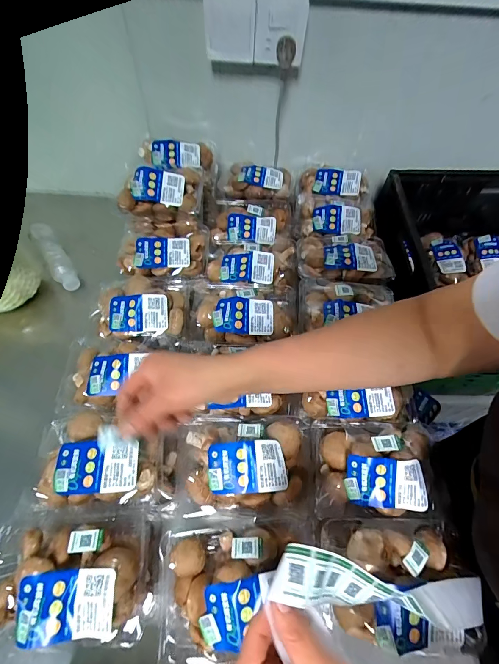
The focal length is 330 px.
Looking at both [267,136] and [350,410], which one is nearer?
[350,410]

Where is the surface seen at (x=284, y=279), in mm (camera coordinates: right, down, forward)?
(66, -99, 613)

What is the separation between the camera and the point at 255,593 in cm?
33.6

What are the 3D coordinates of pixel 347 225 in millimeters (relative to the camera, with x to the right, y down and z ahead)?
(205, -225, 684)

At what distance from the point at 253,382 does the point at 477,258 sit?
797mm

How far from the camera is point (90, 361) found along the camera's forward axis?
0.508 m

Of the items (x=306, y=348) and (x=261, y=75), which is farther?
(x=261, y=75)

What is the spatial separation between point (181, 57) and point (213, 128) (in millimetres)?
163

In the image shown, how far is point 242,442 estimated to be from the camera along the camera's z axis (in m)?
0.411

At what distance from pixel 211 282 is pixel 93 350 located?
0.230 metres

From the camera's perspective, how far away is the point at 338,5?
53.1 centimetres

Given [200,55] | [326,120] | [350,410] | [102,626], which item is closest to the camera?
[102,626]

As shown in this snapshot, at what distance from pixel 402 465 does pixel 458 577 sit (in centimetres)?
12.4

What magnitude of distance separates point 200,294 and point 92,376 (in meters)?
0.268

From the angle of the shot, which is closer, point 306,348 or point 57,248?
point 306,348

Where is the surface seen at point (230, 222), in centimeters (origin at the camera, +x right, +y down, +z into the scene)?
(-3.9, -22.0, 65.2)

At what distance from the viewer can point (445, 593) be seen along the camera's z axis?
334 mm

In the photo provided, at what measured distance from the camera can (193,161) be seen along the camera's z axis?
67.0 cm

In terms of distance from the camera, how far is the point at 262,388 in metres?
0.326

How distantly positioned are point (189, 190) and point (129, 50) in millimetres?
257

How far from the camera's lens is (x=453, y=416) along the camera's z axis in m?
1.030

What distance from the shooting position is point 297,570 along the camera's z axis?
245 mm

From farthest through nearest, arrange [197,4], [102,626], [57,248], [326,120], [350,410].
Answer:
[326,120] → [57,248] → [197,4] → [350,410] → [102,626]
